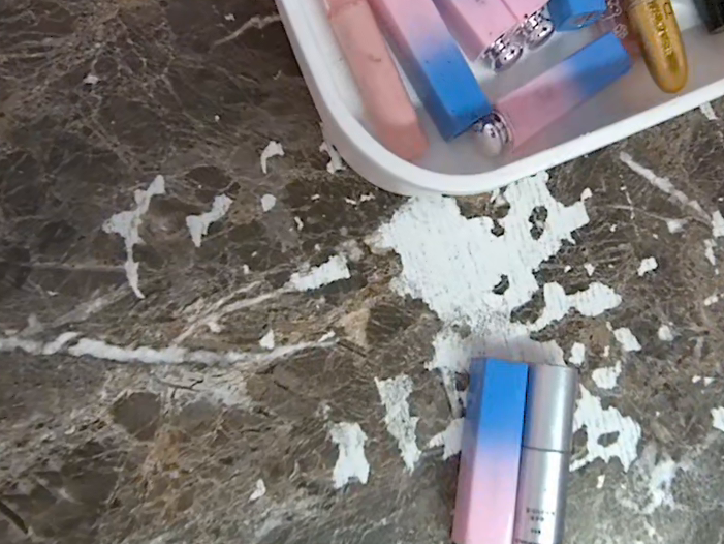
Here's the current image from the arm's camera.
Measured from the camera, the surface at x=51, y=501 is 26.7 centimetres away.
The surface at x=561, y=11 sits 30.2 centimetres from the camera.
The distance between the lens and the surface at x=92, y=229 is 27.8 centimetres.
